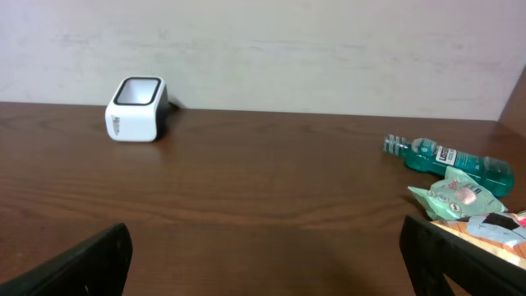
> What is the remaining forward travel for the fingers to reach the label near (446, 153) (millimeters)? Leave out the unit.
303
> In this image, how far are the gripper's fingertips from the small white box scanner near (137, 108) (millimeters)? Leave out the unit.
428
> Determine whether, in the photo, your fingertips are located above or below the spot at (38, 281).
above
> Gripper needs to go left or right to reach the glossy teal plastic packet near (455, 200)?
right
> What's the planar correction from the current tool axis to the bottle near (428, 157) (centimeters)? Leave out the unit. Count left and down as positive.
(-26.0, 11.5)
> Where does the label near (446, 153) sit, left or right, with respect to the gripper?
right
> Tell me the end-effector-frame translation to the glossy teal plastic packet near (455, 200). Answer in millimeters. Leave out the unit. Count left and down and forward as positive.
(-238, 123, 198)
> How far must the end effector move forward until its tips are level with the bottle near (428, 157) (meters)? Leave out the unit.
0.299
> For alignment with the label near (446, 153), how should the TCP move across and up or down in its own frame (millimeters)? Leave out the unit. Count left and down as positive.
(-290, 110)
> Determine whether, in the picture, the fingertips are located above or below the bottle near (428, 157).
below
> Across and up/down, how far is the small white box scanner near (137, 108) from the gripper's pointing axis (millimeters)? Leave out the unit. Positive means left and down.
(213, 57)
